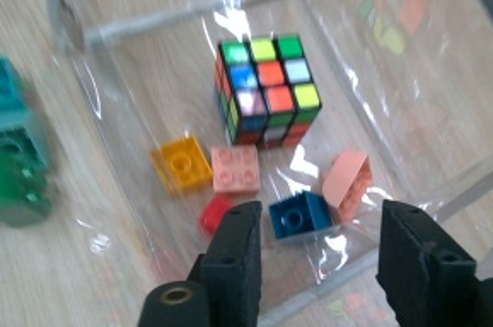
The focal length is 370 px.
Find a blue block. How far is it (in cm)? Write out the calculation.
Location: (297, 215)
Edges: (272, 220), (328, 206)
Apparent span = √((328 − 272)² + (220 − 206)²) = 58 px
Actual span ≈ 4.0 cm
Depth = focal length × actual span / apparent span = 370 × 4.0 / 58 = 25.5 cm
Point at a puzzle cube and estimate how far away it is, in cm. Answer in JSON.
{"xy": [266, 84], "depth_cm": 23.1}
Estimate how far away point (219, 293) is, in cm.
7.3
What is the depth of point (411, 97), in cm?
32.8
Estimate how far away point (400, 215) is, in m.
0.09
